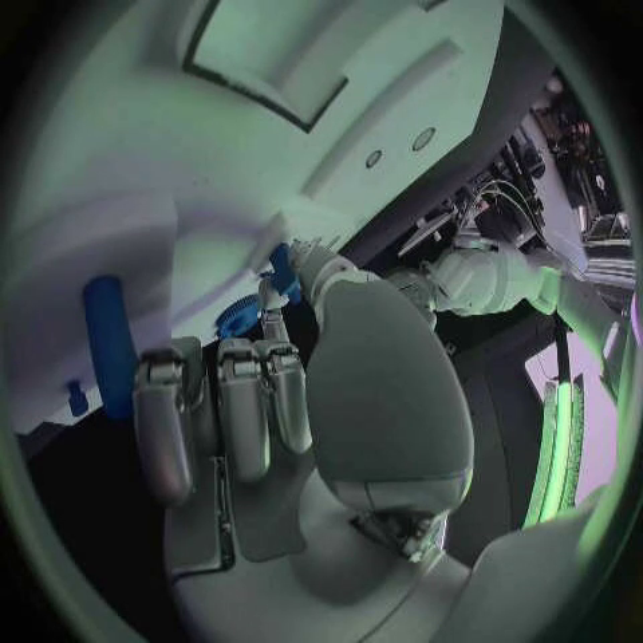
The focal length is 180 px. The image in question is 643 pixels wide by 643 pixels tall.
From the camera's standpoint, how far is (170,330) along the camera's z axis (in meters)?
0.125

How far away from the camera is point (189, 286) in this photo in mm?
101

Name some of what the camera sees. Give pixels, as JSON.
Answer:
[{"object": "blue cylinder", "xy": [110, 346]}]

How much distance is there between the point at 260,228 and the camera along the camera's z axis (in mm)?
104

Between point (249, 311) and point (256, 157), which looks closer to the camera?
point (256, 157)

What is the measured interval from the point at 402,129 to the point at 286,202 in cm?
8.0

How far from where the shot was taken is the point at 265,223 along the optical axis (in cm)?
10.3

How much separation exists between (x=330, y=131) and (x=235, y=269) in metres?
0.099

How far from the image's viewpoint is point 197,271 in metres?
0.095

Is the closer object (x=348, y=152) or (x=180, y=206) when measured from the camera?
(x=180, y=206)

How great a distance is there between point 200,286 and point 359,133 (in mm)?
124

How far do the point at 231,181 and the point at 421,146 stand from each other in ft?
0.454

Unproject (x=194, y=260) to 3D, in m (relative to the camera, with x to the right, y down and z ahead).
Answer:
(-0.067, -0.027, 0.086)

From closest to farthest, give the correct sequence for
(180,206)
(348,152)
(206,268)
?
1. (180,206)
2. (348,152)
3. (206,268)

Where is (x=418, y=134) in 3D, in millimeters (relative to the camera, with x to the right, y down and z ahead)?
(69, -101, 86)

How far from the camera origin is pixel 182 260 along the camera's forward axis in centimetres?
7.8

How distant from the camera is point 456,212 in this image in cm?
110.3

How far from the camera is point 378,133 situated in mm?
74
